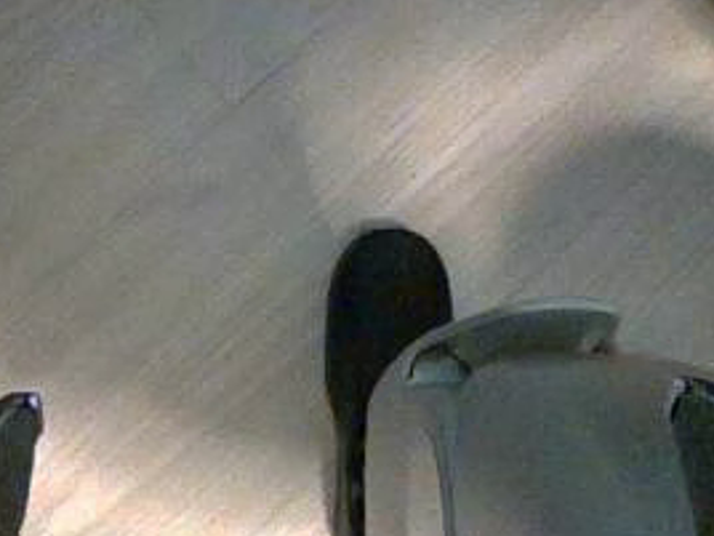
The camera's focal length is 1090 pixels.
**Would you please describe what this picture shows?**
A black object with a rounded end and a narrow handle lies on a pale, wood-grained surface, partly behind a greyish plastic-looking item, with dark gripper fingers at the left and right edges.

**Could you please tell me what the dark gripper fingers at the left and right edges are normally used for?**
Grasping and holding objects

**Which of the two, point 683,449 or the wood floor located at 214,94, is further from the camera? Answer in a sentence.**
Of the pair point 683,449 and the wood floor located at 214,94, the one farther out is the wood floor located at 214,94.

